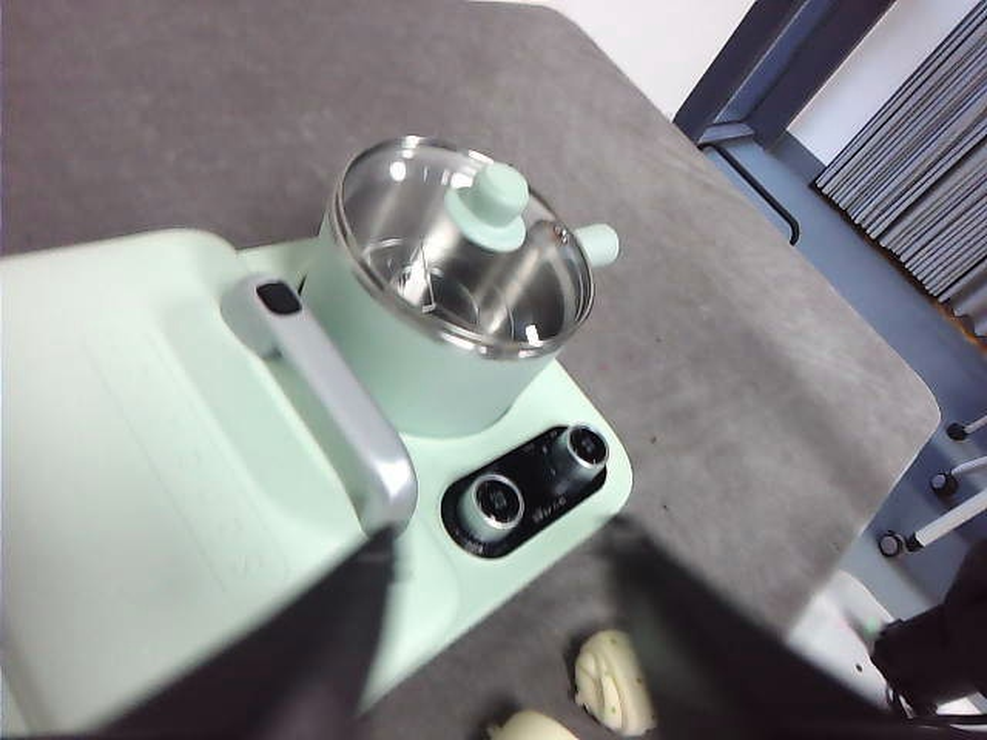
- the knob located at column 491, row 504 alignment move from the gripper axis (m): left 0.01 and down 0.13
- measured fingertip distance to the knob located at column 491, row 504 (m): 0.26
